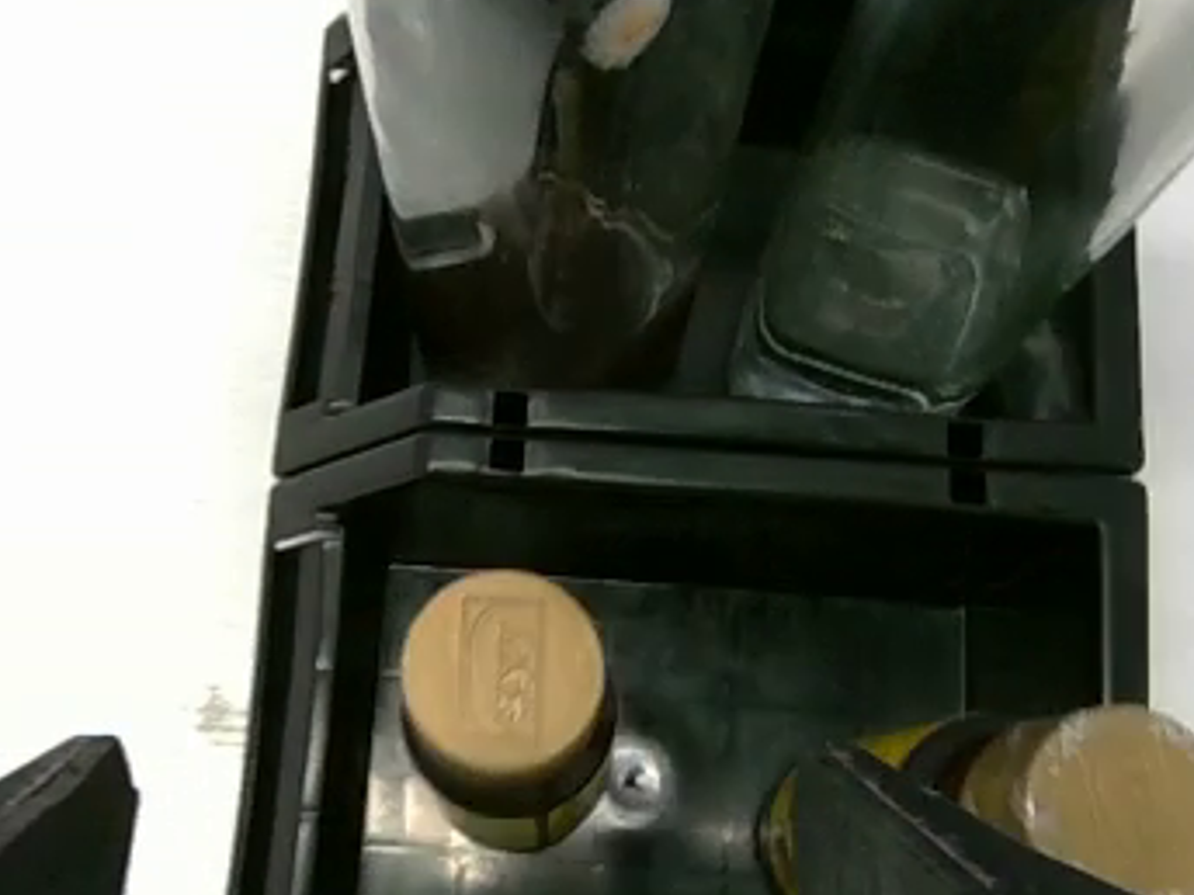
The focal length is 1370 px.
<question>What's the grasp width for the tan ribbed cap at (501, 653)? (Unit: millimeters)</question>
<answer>27 mm</answer>
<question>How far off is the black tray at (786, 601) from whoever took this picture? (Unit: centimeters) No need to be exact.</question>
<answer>33 cm</answer>
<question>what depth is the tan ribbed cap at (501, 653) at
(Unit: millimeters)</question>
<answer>182 mm</answer>
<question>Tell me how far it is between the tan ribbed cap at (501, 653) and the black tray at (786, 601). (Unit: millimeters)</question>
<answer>168 mm</answer>
